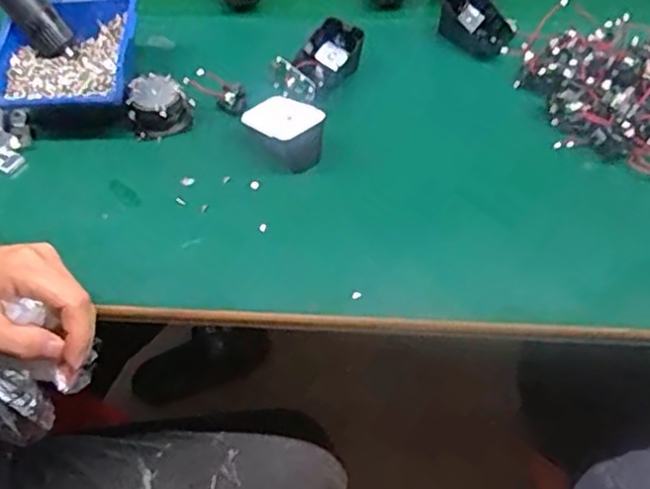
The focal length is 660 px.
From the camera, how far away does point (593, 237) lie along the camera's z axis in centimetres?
51.5

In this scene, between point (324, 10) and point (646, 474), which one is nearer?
point (646, 474)

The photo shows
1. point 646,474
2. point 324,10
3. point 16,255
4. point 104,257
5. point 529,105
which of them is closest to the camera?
point 16,255

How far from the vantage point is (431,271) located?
49.0 centimetres

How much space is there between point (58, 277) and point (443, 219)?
11.55 inches

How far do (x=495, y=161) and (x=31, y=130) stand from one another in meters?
0.41

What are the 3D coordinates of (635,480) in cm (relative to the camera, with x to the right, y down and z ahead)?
(25.9, 19.7, 54.5)

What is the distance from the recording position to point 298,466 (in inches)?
22.55

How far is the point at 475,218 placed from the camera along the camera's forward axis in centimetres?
53.7

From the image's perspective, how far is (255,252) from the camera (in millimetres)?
496

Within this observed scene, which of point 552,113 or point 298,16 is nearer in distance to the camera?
point 552,113

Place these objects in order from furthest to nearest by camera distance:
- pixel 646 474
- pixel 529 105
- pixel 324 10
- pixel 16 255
pixel 324 10 > pixel 529 105 > pixel 646 474 > pixel 16 255

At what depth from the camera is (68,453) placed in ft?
1.85

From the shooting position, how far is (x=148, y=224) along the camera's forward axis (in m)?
0.52

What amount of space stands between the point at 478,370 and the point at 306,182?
0.73m

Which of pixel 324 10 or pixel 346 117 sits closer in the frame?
pixel 346 117

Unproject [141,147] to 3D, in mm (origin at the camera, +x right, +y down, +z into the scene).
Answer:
(-158, -83, 569)

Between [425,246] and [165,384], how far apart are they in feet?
2.87

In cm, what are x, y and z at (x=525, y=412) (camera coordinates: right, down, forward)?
(34.6, 29.0, 112.7)

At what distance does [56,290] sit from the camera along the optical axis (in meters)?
0.40

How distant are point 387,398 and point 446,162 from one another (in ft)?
2.35

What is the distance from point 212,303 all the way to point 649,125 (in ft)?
1.25

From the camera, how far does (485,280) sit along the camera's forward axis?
485mm
